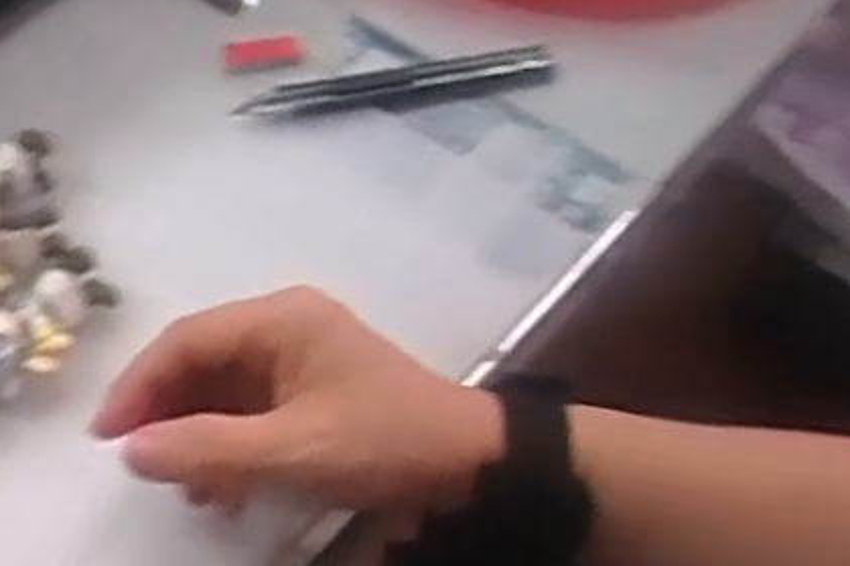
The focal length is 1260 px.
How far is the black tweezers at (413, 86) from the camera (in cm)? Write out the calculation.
Edge pixels: (232, 110), (553, 59)
Real size across the view: about 14.0 cm
Size in the image = sqrt((553 - 232)^2 + (110 - 59)^2) = 325 px
Depth = focal length * real size / size in the image = 1260 * 14.0 / 325 = 54.3 cm
